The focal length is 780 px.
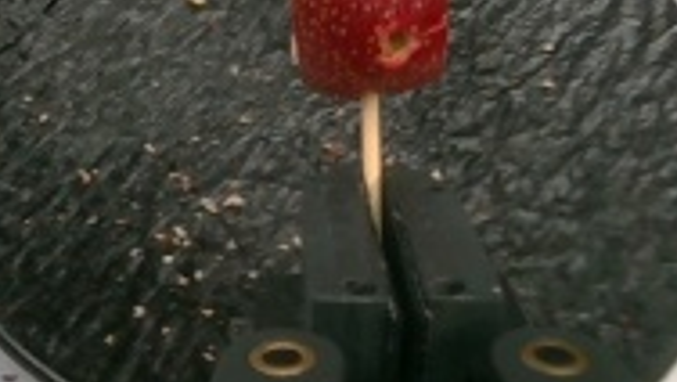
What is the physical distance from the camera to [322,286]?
0.265 feet

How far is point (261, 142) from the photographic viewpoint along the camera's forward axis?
7.59 inches

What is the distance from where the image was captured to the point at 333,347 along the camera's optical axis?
73 millimetres

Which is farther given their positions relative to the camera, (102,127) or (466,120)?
(466,120)

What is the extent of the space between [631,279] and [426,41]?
0.364 feet

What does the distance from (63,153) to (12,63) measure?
0.027 m

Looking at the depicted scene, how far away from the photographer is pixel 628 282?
0.600 feet

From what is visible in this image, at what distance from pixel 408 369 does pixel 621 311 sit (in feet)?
0.360

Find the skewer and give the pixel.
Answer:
(369, 145)

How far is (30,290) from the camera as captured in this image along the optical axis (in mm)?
150

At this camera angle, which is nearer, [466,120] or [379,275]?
[379,275]

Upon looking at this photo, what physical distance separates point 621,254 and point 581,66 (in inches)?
2.37

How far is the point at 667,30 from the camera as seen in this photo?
22.6cm

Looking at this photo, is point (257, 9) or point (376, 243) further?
point (257, 9)

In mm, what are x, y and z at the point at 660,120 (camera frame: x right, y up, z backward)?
(85, 19, -211)

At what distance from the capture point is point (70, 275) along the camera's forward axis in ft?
0.512

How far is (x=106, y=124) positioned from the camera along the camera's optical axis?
18.3 centimetres

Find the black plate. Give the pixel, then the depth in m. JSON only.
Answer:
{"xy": [70, 113], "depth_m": 0.181}

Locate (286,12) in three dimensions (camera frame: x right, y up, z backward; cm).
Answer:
(-1.5, 4.9, -21.6)
